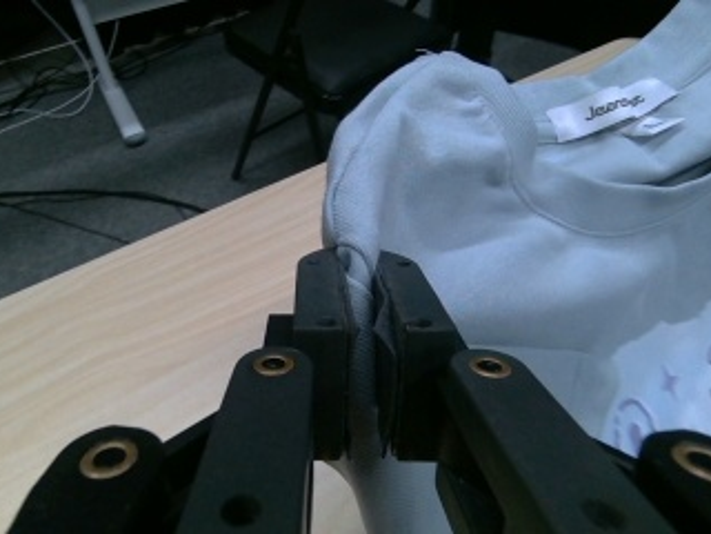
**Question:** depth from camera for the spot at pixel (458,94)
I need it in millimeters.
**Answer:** 162 mm

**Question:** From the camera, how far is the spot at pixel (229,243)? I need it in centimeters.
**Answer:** 35.2 cm

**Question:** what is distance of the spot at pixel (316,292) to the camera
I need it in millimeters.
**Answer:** 89 mm

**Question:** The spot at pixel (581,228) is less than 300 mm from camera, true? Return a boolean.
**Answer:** true

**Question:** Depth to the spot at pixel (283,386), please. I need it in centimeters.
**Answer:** 6.6 cm

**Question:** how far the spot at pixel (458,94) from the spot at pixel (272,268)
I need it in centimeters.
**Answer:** 20.4 cm

